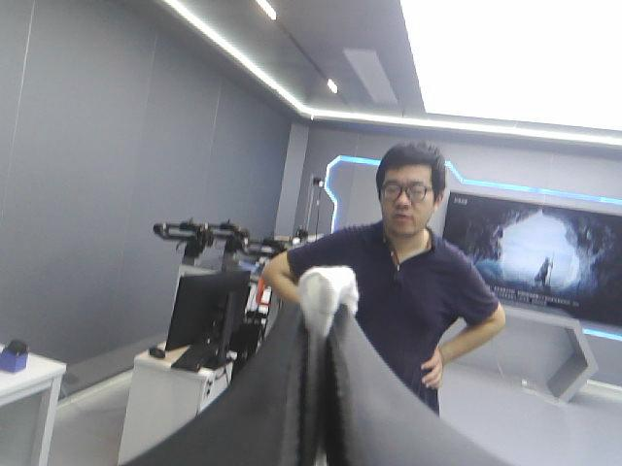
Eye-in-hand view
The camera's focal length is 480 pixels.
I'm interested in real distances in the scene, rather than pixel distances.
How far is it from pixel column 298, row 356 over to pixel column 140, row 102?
370.3 cm.
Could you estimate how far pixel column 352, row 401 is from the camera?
7.6 cm.
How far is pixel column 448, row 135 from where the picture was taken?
537.5 cm.
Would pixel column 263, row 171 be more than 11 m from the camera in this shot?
No.
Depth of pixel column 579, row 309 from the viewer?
483.9 cm.
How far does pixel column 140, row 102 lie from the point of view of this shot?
349.1 cm.
